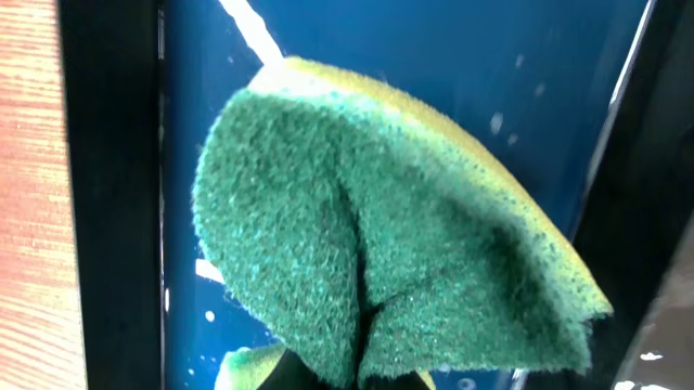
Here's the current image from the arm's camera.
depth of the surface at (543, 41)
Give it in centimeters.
Approximately 11.8 centimeters.
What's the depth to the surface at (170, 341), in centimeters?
17.9 centimeters from the camera.
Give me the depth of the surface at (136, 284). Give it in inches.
It's 6.1 inches away.
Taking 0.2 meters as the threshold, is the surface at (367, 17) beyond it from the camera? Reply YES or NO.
NO
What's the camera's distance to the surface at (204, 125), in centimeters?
It's roughly 14.8 centimeters from the lens.
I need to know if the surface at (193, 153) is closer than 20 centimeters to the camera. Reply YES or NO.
YES
